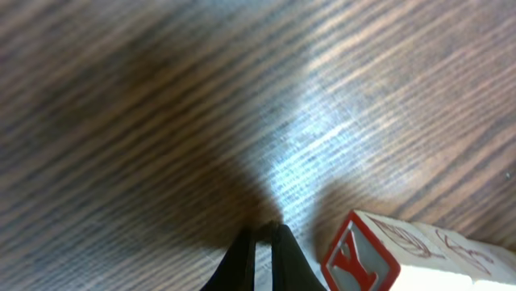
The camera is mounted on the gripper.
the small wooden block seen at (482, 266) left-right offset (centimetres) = right by 7.9
